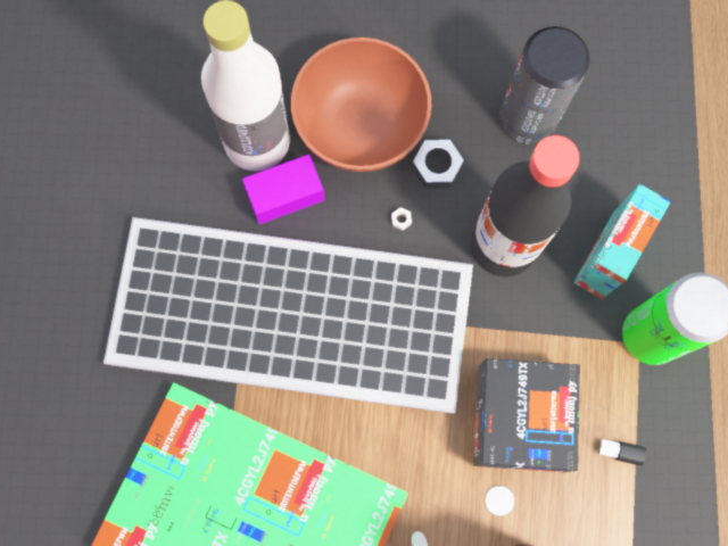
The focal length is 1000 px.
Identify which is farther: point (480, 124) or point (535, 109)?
point (480, 124)

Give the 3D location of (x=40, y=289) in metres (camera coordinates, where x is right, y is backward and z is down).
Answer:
(-0.283, -0.875, 0.014)

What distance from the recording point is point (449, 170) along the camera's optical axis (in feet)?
2.90

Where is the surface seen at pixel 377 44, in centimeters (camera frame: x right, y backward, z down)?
(1.1, -87.9, -20.1)

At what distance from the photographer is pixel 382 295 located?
33.86 inches

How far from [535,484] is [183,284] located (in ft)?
1.13

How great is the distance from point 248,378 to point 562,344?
0.27m

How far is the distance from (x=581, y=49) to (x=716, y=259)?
0.85 metres

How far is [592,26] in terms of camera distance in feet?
3.07

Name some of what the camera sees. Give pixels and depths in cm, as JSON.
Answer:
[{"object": "box", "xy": [621, 241], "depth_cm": 80.7}, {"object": "keyboard", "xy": [290, 315], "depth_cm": 85.5}, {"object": "plug", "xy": [623, 452], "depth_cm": 83.6}, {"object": "bottle", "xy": [526, 208], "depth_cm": 72.2}]

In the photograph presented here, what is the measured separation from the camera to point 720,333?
73.8 centimetres

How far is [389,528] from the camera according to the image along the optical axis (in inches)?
32.16

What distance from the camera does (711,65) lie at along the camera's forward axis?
161.2 centimetres

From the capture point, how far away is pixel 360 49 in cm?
88.8

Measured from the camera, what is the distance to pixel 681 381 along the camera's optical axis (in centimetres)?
86.4

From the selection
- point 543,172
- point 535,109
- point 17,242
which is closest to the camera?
point 543,172

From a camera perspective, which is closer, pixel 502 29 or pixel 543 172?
pixel 543 172

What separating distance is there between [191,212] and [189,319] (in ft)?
0.33
